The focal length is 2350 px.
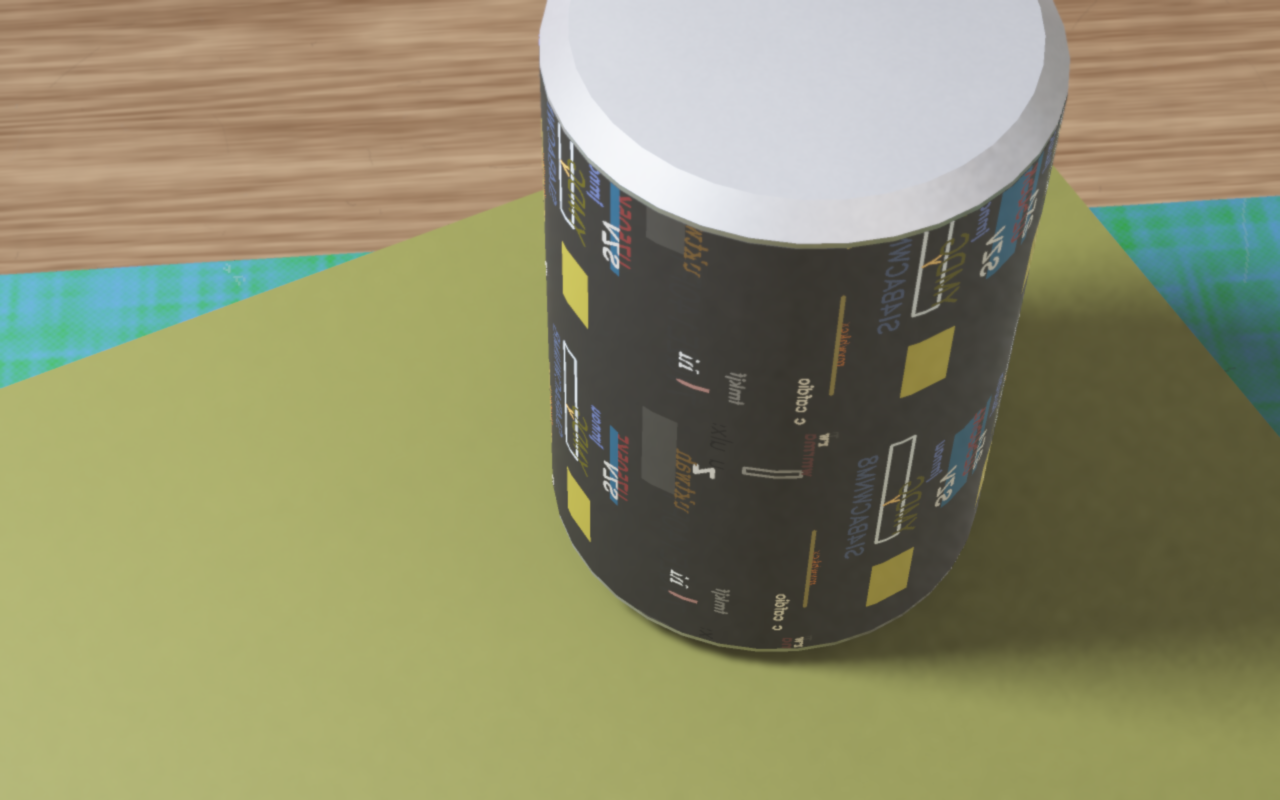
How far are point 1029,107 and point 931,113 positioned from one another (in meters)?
0.013

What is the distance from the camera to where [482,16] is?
154.5 centimetres

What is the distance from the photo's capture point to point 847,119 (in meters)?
0.314

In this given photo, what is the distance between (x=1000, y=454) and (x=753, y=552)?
7.2cm

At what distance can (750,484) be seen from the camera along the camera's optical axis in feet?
1.148

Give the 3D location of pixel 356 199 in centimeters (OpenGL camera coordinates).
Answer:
(-17.4, 12.3, -144.6)

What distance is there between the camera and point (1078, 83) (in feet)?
4.967

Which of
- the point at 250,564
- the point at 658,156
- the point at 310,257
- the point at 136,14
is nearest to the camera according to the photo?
the point at 658,156

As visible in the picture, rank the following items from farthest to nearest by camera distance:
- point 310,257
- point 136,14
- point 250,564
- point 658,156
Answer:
point 136,14 > point 310,257 > point 250,564 > point 658,156

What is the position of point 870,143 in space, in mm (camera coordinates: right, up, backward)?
(31, 34, -311)

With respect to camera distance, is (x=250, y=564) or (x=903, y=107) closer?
(x=903, y=107)

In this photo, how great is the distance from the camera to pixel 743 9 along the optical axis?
12.86 inches

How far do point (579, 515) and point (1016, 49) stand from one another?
0.368 feet

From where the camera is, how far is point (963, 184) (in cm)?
30.9

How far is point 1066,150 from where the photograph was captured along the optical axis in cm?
147.8

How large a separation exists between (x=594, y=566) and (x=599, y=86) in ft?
0.339

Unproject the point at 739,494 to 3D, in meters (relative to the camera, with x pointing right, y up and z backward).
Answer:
(0.015, -0.014, -0.352)

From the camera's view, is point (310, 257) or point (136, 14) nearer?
point (310, 257)

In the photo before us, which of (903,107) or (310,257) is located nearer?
(903,107)

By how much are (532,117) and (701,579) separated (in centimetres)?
113.8

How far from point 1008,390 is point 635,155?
137 mm

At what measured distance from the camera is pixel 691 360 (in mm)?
331

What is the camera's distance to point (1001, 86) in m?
0.318
